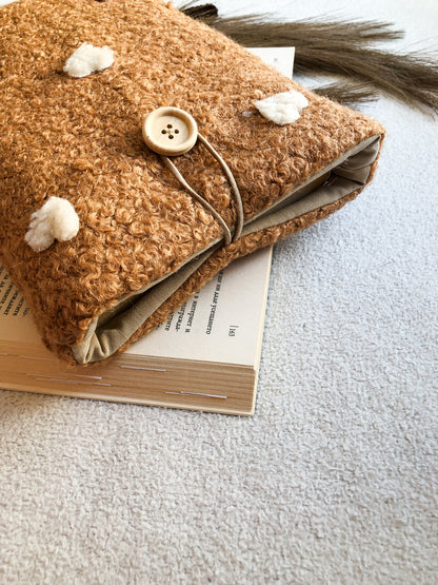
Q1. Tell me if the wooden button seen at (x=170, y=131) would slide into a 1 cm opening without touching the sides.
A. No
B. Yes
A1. A

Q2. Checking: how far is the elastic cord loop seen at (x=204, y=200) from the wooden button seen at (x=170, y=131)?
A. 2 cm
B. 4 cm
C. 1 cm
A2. B

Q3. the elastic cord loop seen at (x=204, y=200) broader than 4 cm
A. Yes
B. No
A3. B

